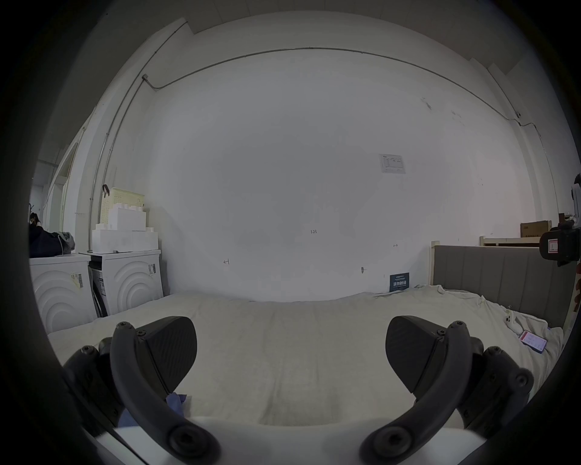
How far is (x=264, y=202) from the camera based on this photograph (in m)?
1.193

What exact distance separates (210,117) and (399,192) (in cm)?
178.7

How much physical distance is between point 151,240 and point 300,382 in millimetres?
1420

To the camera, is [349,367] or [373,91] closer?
[349,367]

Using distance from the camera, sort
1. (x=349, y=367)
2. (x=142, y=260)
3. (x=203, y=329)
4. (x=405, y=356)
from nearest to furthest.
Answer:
1. (x=405, y=356)
2. (x=349, y=367)
3. (x=203, y=329)
4. (x=142, y=260)

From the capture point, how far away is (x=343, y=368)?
15.55 inches

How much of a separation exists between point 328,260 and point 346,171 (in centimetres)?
65.6

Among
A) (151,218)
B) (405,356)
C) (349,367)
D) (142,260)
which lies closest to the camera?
(405,356)

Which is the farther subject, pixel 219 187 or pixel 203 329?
pixel 219 187

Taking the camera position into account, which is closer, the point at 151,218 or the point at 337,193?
the point at 337,193

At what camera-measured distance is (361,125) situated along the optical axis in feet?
3.786

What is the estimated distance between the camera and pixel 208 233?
1.220 meters

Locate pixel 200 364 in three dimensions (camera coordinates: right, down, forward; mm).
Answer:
(-293, 424, 394)

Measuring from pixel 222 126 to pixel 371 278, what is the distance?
5.663ft

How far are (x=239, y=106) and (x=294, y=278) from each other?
1.559 m

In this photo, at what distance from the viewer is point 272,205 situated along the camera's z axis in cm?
118.8

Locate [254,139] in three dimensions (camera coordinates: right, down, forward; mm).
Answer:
(-293, -745, 1222)

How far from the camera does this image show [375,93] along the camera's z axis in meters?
1.150

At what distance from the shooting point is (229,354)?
47.9cm

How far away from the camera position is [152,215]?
4.215 ft

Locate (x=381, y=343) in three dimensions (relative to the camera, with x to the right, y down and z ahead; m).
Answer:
(0.331, 0.404, 0.485)

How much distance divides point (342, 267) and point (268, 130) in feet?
3.900

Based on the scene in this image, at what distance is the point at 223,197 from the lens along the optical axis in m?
1.221
